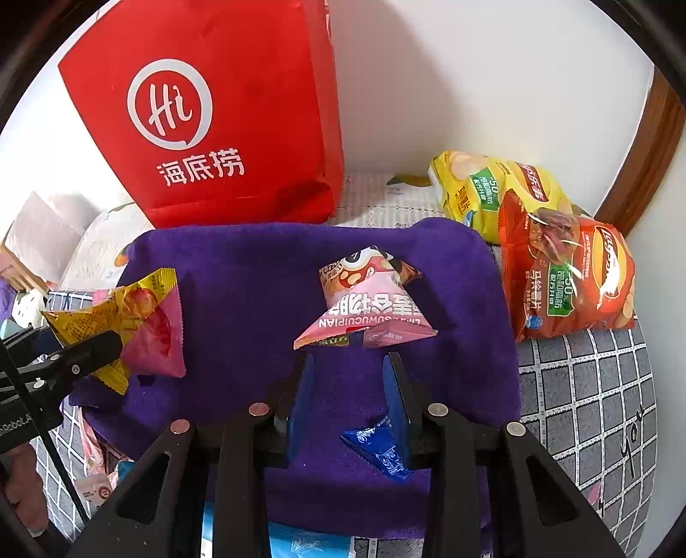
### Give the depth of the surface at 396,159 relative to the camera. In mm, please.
290 mm

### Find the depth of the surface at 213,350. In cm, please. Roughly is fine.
19 cm

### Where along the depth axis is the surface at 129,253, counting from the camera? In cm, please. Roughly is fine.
21 cm

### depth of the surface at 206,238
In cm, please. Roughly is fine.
21 cm

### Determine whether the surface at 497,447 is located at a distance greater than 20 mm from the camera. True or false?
true

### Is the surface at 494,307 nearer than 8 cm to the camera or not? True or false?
false

